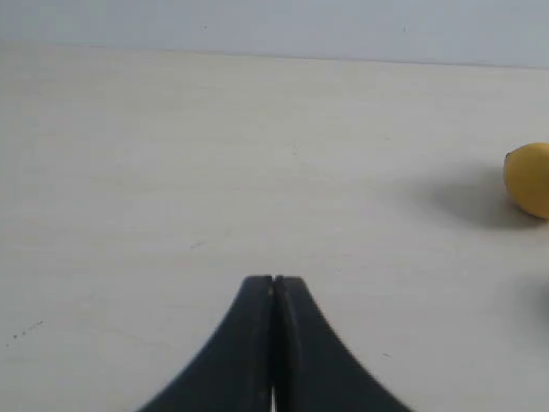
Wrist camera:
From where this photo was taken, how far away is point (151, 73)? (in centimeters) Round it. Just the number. 59
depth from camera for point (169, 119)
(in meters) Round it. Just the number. 0.51
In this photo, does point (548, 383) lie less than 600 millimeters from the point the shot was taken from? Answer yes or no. yes
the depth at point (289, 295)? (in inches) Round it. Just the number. 4
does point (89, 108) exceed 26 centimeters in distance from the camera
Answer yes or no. yes
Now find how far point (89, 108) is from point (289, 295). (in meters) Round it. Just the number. 0.46
